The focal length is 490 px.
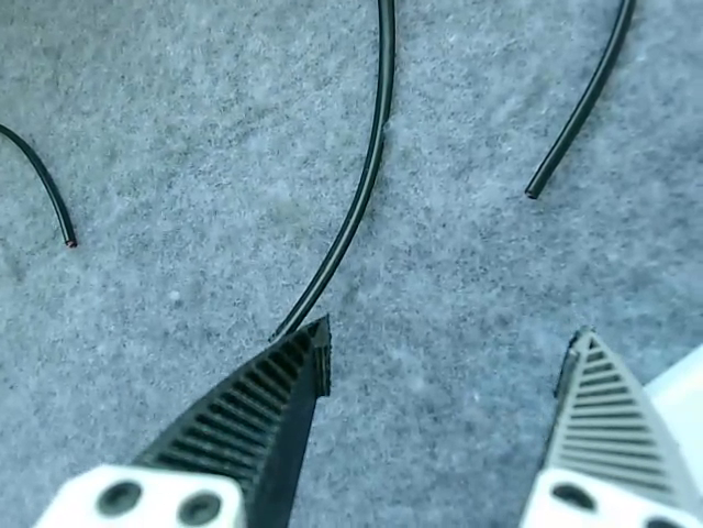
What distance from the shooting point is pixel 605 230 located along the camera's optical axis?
5.10 inches

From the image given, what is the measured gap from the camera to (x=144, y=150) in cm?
18.8

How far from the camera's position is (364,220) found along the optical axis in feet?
0.504

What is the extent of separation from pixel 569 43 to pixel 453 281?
7.3 cm

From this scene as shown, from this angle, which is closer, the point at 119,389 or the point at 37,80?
the point at 119,389

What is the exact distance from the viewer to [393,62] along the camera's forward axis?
0.508 feet

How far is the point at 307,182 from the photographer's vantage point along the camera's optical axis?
0.162 meters

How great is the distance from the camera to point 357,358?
0.488 feet

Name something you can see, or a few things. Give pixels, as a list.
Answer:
- black cable (363,175)

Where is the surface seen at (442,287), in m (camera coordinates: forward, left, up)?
(0.142, -0.026, -0.007)

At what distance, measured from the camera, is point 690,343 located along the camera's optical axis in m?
0.120

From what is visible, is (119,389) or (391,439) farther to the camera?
(119,389)

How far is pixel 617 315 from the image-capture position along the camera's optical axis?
4.97 inches

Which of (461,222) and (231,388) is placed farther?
(461,222)

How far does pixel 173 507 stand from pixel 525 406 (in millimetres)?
93

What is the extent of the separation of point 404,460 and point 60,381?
13.4 centimetres

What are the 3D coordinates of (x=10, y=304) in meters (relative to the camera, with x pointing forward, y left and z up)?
(0.203, 0.139, -0.016)
